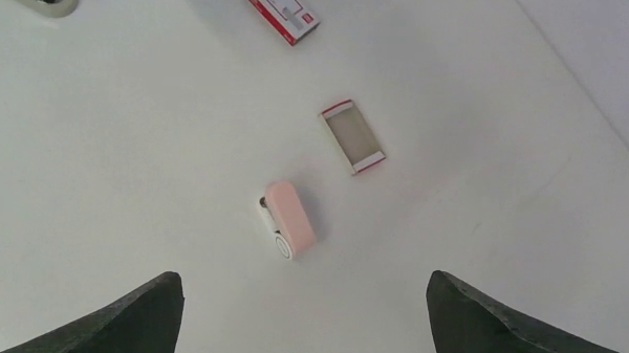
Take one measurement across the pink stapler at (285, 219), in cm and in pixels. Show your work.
True size ≈ 6.0 cm
Endpoints: (271, 185), (300, 252)
Size in the image = sqrt((300 - 271)^2 + (252 - 185)^2) = 73 px
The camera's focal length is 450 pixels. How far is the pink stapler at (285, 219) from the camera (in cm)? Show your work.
Distance = focal length * true size / size in the image = 450 * 6.0 / 73 = 37.0 cm
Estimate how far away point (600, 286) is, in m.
0.504
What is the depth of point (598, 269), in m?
0.509
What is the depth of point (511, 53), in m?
0.532
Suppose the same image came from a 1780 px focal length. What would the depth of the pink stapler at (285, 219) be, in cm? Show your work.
Distance = focal length * true size / size in the image = 1780 * 6.0 / 73 = 146.3 cm
